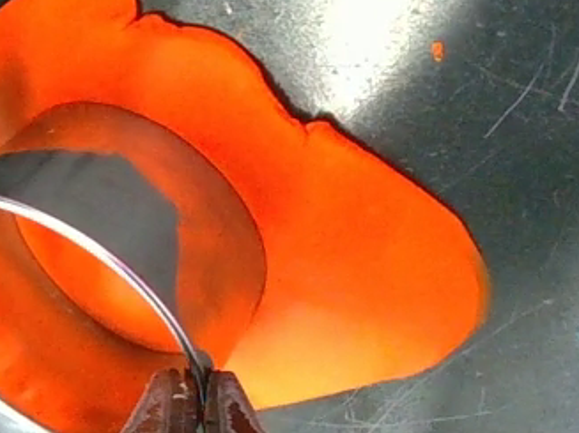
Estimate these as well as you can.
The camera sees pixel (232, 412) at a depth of 11.3 centimetres.
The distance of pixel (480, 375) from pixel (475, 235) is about 3.4 centimetres.
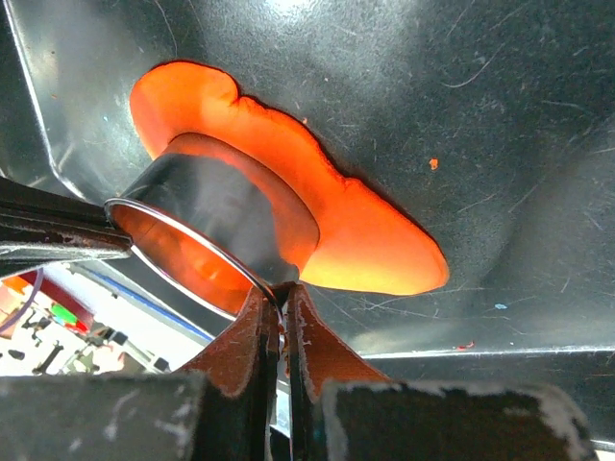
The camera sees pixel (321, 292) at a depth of 19.6 centimetres.
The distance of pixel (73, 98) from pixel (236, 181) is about 9.3 centimetres.
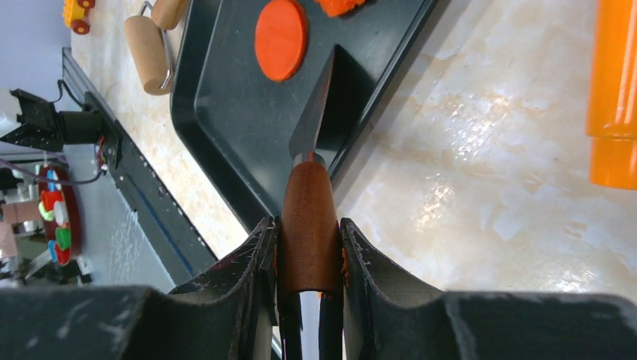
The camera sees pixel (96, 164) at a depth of 68.8 centimetres.
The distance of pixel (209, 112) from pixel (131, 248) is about 38.2 centimetres.
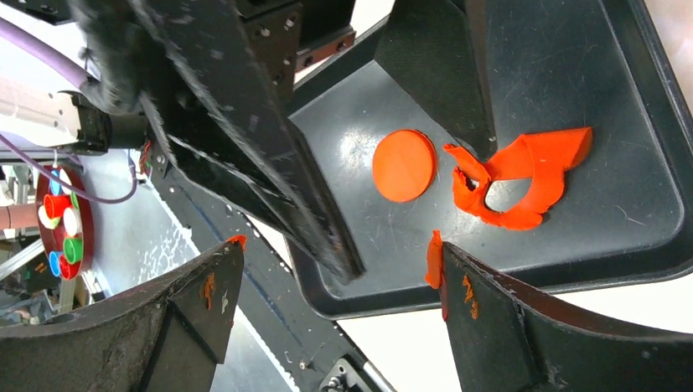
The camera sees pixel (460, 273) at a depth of 11.9 centimetres.
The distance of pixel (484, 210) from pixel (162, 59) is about 25.1 centimetres.
